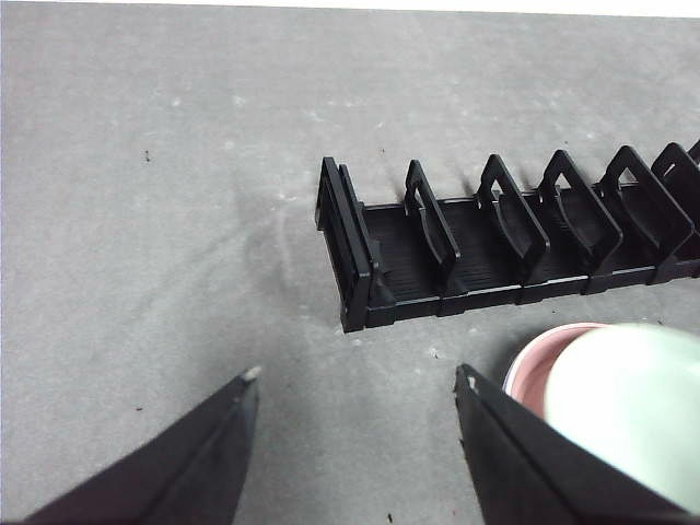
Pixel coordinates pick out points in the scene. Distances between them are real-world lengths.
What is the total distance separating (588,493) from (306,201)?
16.56 inches

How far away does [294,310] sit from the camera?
401 mm

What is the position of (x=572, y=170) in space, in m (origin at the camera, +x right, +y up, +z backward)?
(0.188, 0.082, -0.438)

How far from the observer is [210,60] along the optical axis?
1.910ft

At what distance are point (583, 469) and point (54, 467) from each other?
336 millimetres

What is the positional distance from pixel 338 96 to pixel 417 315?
11.74 inches

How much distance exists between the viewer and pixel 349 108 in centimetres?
56.7

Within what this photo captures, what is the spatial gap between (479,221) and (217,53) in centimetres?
37.4

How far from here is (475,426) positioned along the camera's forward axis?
104 millimetres

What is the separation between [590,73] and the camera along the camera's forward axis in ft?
2.261

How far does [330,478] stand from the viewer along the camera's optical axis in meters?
0.330

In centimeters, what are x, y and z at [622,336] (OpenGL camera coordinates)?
(21.3, -5.9, -40.3)

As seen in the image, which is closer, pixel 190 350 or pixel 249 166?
pixel 190 350

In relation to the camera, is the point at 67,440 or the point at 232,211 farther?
the point at 232,211

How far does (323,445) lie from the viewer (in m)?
0.341

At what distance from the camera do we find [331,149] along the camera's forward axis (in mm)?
522

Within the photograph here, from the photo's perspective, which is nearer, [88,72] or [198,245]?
[198,245]

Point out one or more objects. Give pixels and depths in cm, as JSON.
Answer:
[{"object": "green plate", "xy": [633, 394], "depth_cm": 39.3}, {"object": "black dish rack", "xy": [492, 240], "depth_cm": 45.5}]
